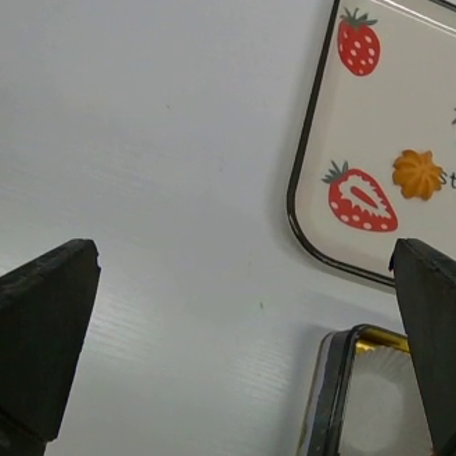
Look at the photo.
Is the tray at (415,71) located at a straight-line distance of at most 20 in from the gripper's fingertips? Yes
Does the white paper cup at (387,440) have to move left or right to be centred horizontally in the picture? left
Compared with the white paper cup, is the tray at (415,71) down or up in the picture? up
